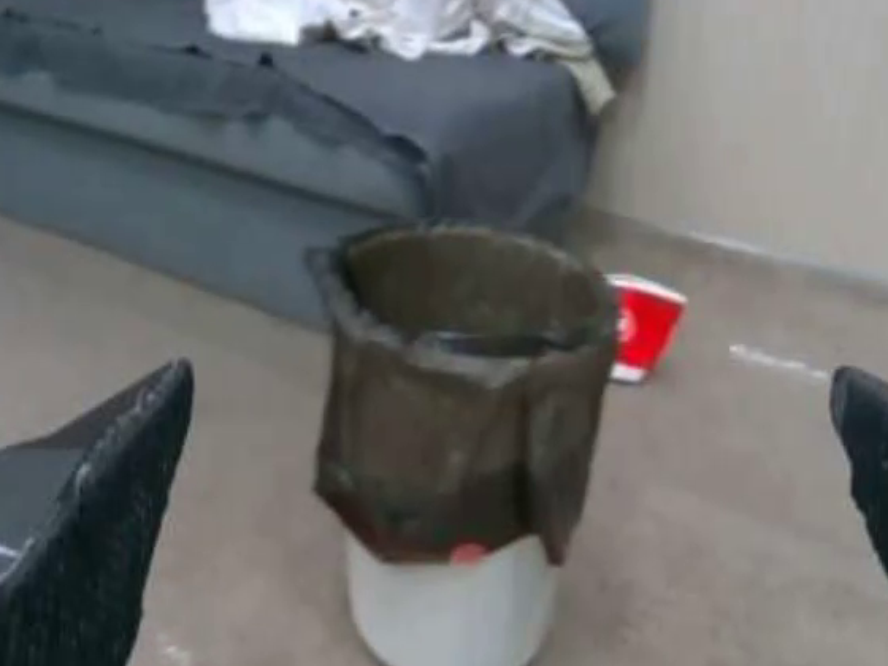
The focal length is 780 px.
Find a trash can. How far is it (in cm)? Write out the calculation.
Location: (463, 519)
Endpoints: (317, 461), (592, 453)
Size in pixels = √((592 - 317)² + (461 - 453)²) = 275 px
True size ≈ 22.2 cm
Distance from the camera = focal length × true size / size in pixels = 780 × 22.2 / 275 = 63.0 cm
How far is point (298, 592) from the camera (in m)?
0.748
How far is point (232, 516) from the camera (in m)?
0.834
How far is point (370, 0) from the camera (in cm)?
130.8
